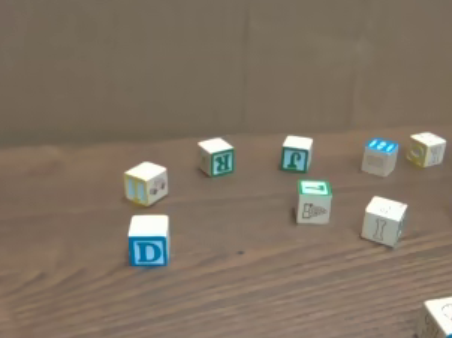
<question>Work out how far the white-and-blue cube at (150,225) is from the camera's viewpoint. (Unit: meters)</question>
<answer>0.387 m</answer>
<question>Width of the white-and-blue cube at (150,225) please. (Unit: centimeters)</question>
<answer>3.1 cm</answer>
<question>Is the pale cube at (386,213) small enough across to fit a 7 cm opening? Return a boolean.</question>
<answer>true</answer>
